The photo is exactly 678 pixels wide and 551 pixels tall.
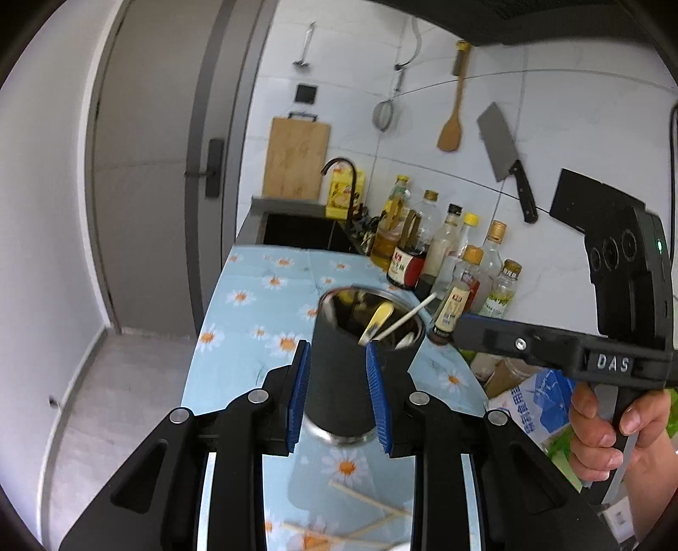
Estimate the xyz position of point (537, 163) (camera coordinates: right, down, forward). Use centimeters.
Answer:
(36.1, -21.9, 34.0)

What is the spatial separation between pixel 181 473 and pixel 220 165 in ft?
4.017

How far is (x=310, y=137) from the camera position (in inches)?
39.21

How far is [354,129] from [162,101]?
3.026 feet

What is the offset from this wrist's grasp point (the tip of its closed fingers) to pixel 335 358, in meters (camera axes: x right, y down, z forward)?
(-0.004, 0.030, 0.089)

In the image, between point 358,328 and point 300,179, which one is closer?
point 358,328

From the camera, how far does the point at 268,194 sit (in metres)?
1.086

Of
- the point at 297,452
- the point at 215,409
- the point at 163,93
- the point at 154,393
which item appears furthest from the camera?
the point at 154,393

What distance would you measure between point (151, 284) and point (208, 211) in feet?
1.852

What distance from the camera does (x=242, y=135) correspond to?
949mm

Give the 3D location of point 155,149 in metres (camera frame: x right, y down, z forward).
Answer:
(-0.857, -0.621, 0.872)

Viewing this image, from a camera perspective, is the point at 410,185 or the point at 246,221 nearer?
the point at 410,185

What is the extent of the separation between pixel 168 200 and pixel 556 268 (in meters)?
1.418

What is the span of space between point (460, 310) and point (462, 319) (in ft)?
1.151

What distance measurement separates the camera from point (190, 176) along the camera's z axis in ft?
3.192

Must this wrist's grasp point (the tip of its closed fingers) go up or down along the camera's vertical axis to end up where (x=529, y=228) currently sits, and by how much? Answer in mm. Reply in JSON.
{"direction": "up", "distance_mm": 135}

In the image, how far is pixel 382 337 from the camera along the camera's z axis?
0.915ft

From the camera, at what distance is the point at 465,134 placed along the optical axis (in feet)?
1.735

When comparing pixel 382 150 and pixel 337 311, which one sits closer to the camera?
pixel 337 311

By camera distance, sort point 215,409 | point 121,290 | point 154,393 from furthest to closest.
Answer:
point 121,290, point 154,393, point 215,409

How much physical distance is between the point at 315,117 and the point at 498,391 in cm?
114.7

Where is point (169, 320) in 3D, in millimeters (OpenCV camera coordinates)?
(-1046, 226, 1345)

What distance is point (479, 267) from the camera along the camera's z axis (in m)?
0.433

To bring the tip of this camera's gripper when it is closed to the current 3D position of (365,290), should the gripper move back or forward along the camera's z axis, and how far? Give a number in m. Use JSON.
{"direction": "forward", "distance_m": 0.160}

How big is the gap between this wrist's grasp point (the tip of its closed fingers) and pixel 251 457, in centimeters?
8.1

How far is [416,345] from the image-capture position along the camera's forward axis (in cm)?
22.1

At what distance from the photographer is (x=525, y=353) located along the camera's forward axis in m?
0.107
